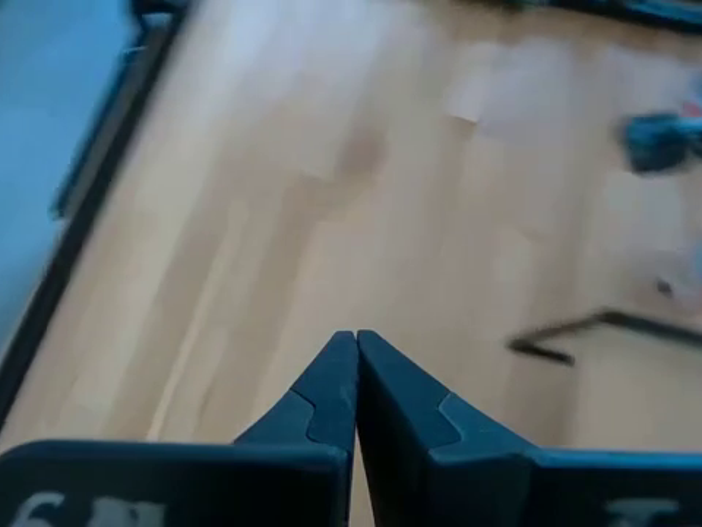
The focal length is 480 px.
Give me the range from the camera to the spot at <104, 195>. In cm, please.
52.1 cm, roughly.

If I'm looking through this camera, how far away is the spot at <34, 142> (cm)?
Close to 145.8 cm.

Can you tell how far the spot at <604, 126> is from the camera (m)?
That's 0.576 m.

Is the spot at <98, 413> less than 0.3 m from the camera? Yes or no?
No.

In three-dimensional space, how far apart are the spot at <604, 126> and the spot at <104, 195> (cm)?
It comes to 58.5 cm.

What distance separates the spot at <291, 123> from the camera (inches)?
Estimated at 22.1 in.

